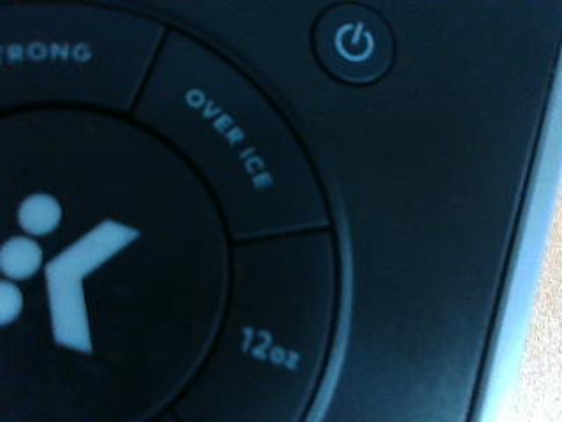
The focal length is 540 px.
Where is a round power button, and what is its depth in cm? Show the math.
Location: (353, 43)
Edge pixels: (315, 43), (392, 43)
Size in pixels = 392 - 315 = 77 px
True size ≈ 1.1 cm
Distance = focal length · true size / size in pixels = 540 · 1.1 / 77 = 7.7 cm
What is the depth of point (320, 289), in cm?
6.8
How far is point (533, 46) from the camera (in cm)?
8.2
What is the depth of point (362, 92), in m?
0.075
